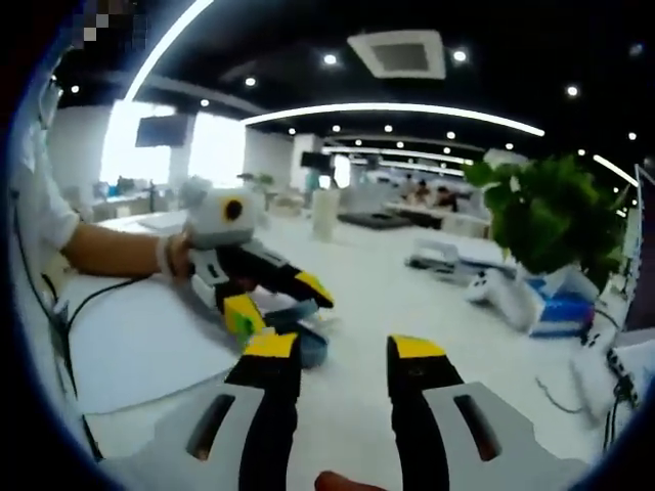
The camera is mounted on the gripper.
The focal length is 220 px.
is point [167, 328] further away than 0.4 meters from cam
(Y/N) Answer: N
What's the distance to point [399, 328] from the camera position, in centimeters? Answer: 22.9 centimeters
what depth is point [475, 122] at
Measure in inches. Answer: 144.6 inches
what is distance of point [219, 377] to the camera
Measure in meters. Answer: 0.127 meters
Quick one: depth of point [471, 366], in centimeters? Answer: 15.8 centimeters
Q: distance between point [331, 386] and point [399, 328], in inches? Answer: 4.6 inches
